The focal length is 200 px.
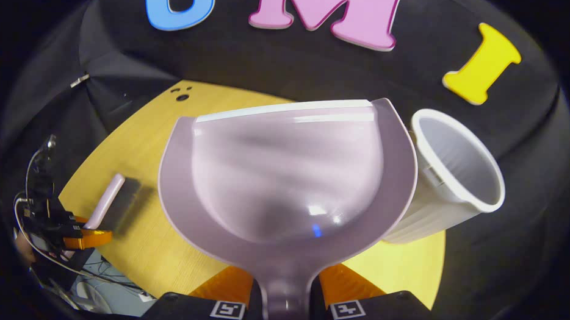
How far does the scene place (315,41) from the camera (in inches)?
16.06

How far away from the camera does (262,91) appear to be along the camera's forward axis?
2.118 ft

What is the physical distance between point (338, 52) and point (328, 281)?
0.521 metres

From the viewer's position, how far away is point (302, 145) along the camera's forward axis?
16.5cm

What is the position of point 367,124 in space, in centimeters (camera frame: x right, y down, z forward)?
(7.4, -3.7, 16.2)

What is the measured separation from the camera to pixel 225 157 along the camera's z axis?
172 mm

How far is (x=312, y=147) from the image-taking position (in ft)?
0.537

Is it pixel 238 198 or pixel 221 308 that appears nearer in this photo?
pixel 221 308

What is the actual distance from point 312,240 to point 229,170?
0.098 metres

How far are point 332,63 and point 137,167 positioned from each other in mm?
600

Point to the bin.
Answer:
[453, 181]

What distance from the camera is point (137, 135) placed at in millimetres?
474

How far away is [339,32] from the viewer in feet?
1.151

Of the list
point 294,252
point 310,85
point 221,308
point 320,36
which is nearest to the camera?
point 221,308

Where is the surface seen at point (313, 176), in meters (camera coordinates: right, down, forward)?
(0.024, 0.015, 0.159)

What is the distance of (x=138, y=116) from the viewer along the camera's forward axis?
0.532 metres

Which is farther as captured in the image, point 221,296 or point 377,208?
point 377,208

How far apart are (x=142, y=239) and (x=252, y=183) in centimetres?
33.6
